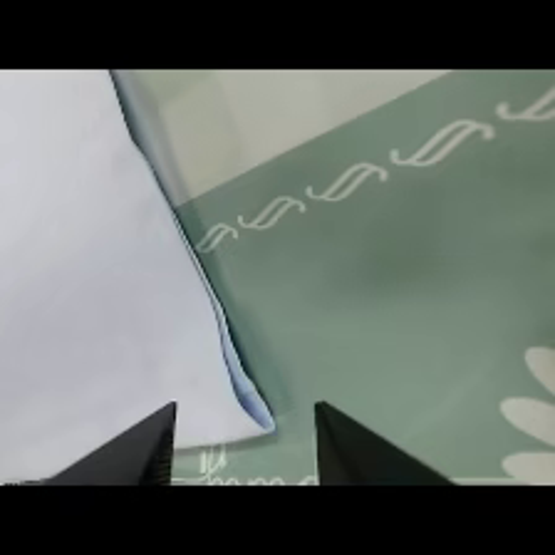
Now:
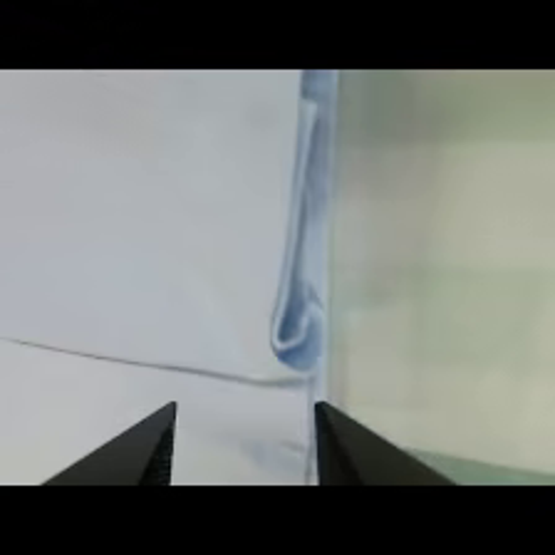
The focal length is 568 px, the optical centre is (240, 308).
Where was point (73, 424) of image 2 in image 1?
[87, 310]
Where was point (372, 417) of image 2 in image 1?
[308, 113]
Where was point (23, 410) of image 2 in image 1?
[51, 313]
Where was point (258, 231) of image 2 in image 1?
out of view
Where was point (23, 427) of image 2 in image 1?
[54, 336]
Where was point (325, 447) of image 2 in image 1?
on the gripper
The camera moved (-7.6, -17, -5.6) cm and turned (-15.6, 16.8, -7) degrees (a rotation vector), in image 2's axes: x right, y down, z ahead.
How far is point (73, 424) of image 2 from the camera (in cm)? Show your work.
In image 1: (87, 310)
Lens distortion: small
With the camera's turn undone = (87, 310) rotated by (15.6, -16.8, 7) degrees = (-115, 105)
Shift in y = 105 − 424 = -319 px
Pixels from centre = 105 − 308 = -203 px
Depth = (focal length × move down − pixels from centre × move ahead) / shift = (568 × (-17) − (-203) × (-5.6)) / (-319) = (-9656 − 1136.8) / (-319) = -10792.8 / (-319) = 33.8 cm
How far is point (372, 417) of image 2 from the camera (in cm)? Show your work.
In image 1: (308, 113)
Lens distortion: small
With the camera's turn undone = (308, 113) rotated by (15.6, -16.8, 7) degrees = (175, -83)
Shift in y = -83 − 417 = -500 px
Pixels from centre = -83 − 308 = -391 px
Depth = (focal length × move down − pixels from centre × move ahead) / shift = (568 × (-17) − (-391) × (-5.6)) / (-500) = (-9656 − 2189.6) / (-500) = -11845.6 / (-500) = 23.7 cm
